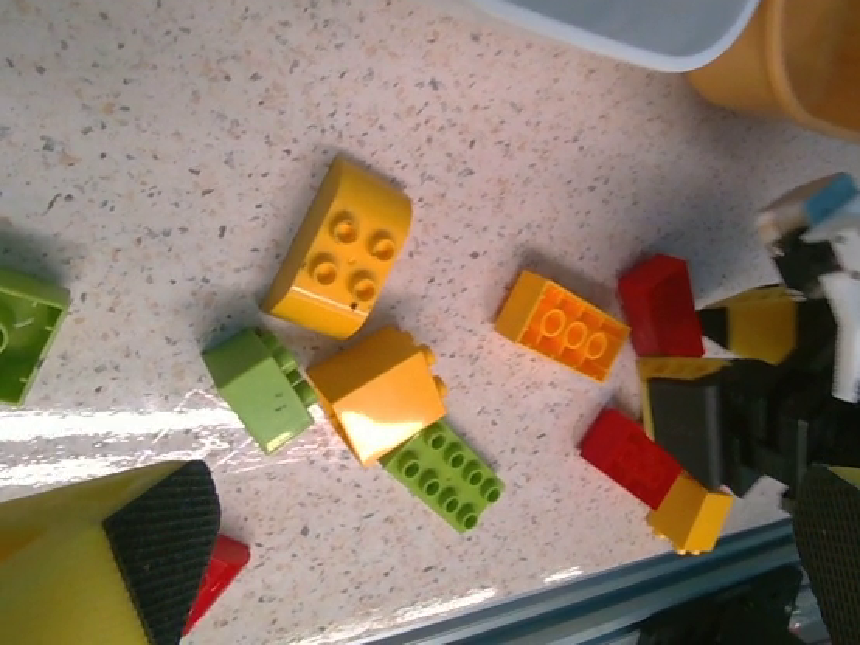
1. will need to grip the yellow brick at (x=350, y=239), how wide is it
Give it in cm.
3.5 cm.
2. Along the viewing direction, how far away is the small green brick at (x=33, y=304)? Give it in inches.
6.6 in.
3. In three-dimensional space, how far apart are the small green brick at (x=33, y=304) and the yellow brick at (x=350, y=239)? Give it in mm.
92 mm.
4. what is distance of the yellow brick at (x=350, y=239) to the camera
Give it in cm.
21.1 cm.
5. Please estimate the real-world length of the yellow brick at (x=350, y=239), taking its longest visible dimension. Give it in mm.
60 mm.
